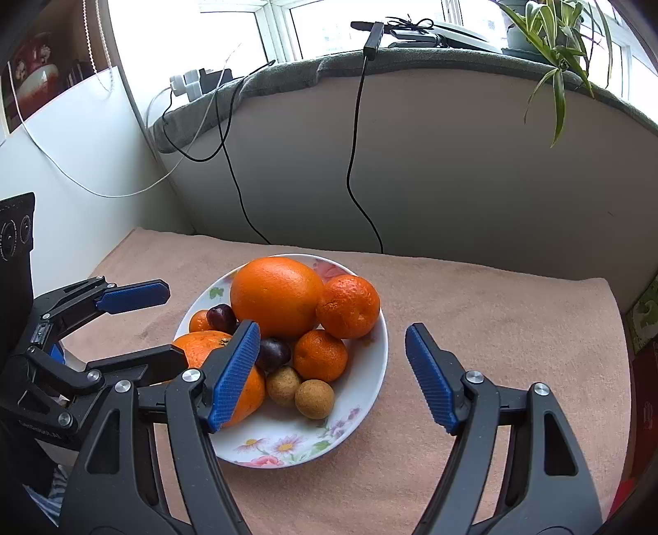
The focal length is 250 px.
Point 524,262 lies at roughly 33.1 cm from the camera.
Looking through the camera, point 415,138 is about 27.9 cm away.
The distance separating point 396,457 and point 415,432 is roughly 2.1 cm.
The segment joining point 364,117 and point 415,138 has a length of 6.9 cm.
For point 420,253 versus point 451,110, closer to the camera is point 451,110.
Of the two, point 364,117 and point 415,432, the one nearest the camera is point 415,432.
